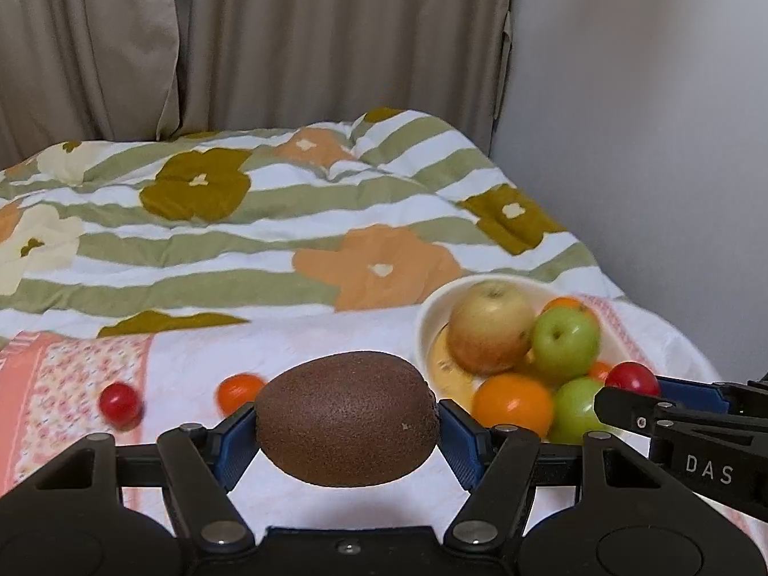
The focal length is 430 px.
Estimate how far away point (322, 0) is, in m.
0.976
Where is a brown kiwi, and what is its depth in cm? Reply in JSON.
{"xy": [346, 418], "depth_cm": 12.4}
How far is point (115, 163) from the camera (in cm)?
93.4
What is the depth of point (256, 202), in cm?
80.3
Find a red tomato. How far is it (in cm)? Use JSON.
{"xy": [119, 402], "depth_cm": 26.4}
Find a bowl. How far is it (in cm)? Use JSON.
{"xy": [427, 322], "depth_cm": 33.6}
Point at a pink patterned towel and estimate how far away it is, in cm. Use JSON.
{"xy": [14, 419], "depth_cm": 25.6}
